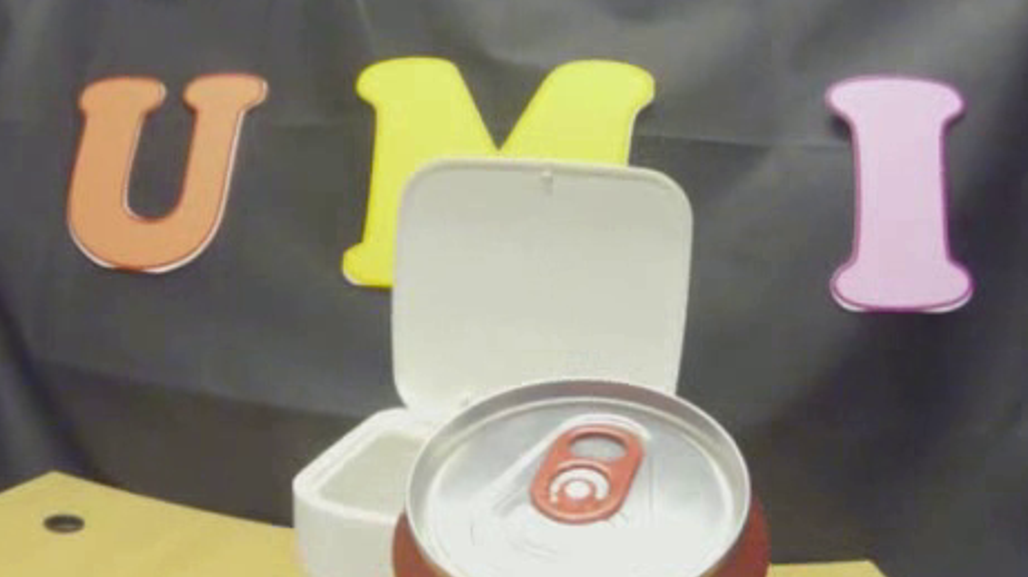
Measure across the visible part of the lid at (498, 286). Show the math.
Physical span ≈ 19.4 cm
Edge pixels: (393, 286), (687, 286)
Apparent span = 687 - 393 = 294 px
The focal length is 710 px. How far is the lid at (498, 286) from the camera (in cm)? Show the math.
Distance from the camera = focal length × physical span / apparent span = 710 × 19.4 / 294 = 46.9 cm
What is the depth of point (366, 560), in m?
0.28
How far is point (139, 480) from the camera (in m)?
0.80
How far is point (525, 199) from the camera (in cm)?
45.1
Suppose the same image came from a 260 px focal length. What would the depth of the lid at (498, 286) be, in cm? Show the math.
Distance from the camera = focal length × physical span / apparent span = 260 × 19.4 / 294 = 17.2 cm
